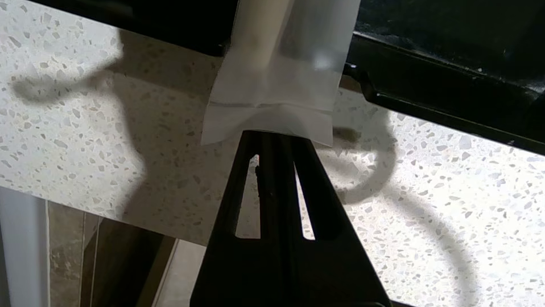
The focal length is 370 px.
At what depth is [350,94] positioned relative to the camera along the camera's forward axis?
6.32 inches

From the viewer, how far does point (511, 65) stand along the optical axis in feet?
0.463

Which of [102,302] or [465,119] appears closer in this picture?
[465,119]

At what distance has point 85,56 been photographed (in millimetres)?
156

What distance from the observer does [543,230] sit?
0.646ft

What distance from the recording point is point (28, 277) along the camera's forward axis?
0.616 m

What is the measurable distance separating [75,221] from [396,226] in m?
0.531

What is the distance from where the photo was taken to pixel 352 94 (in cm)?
16.1

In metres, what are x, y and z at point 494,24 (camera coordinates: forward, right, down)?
(0.133, 0.077, -0.045)

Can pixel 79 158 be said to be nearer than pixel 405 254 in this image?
Yes

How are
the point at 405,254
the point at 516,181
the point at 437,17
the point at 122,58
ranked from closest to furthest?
1. the point at 437,17
2. the point at 122,58
3. the point at 516,181
4. the point at 405,254

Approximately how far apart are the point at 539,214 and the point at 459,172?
48 mm

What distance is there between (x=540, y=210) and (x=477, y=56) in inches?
3.81

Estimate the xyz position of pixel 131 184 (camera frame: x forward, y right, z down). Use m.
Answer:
(0.196, -0.077, 0.017)

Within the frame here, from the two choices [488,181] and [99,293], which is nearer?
[488,181]

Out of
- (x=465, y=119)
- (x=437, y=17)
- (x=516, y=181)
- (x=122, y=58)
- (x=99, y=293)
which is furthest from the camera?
(x=99, y=293)

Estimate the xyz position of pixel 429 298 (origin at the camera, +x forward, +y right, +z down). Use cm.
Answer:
(23.2, 9.4, 8.7)

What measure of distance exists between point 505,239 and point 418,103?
0.135 metres

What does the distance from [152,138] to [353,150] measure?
97 mm

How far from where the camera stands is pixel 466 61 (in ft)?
0.464

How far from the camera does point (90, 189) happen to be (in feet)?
0.654

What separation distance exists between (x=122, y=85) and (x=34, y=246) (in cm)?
55.4

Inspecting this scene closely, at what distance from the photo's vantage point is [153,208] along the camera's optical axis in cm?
20.4
